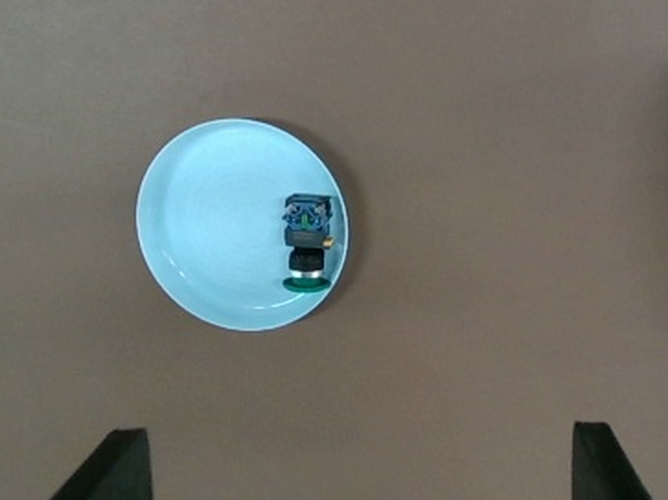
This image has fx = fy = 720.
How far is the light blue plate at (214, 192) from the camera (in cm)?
62.7
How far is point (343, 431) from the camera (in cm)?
64.2
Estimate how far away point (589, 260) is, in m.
0.587
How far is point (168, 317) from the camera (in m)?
0.643
